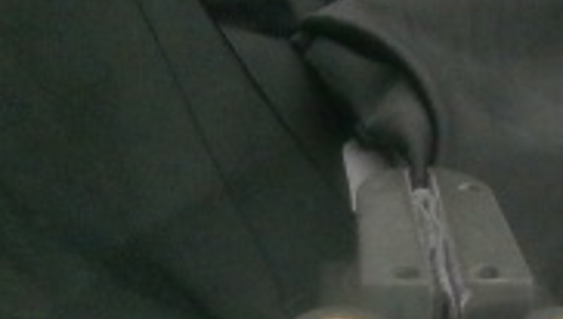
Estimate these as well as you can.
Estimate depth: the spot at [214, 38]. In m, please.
0.148 meters
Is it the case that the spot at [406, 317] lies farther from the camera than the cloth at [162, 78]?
no
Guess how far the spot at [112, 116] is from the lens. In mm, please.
126 millimeters
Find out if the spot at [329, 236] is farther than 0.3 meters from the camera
no
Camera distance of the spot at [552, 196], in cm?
15.6 centimeters
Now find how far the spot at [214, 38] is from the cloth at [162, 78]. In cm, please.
1.9 centimeters
